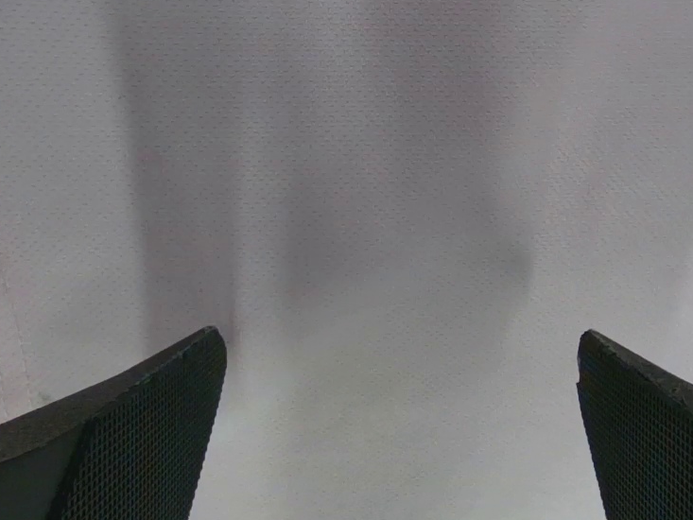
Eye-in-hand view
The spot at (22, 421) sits 9 cm from the camera.
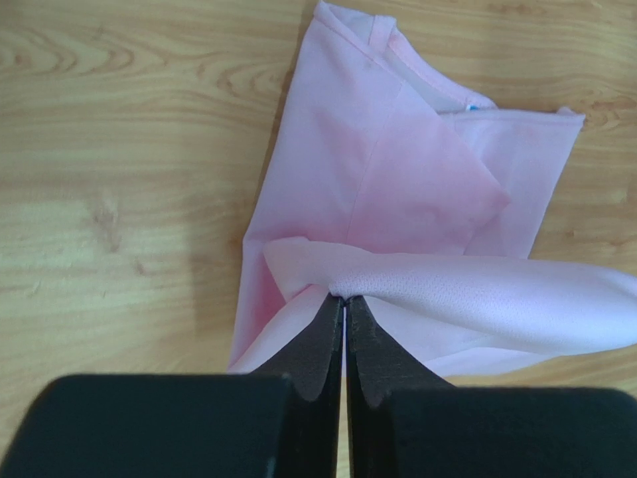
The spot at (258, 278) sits 29 cm from the camera.
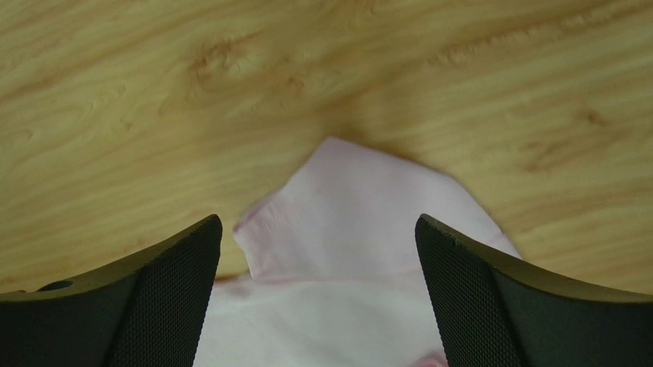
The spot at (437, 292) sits 12 cm from the camera.
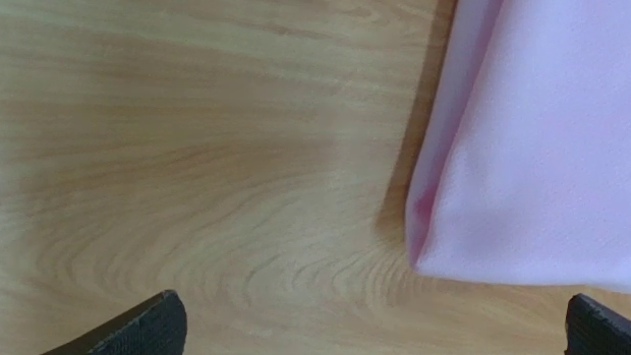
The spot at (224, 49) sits 20 cm from the camera.
